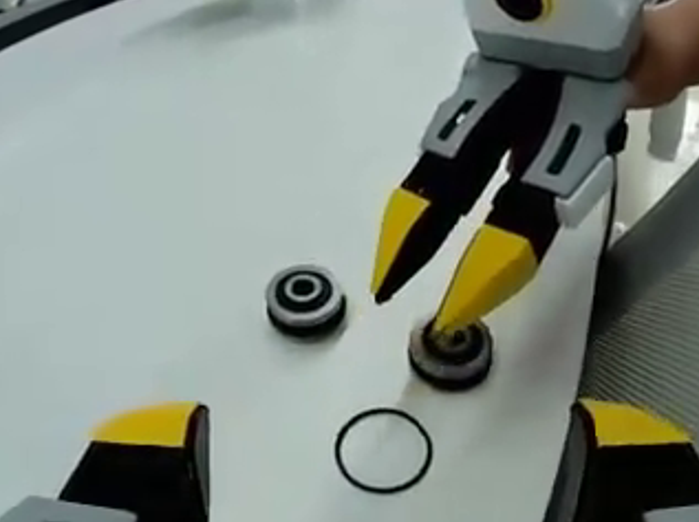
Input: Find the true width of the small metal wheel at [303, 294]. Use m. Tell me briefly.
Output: Roughly 0.041 meters.
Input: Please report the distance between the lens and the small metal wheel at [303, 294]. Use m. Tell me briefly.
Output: The depth is 0.242 meters.
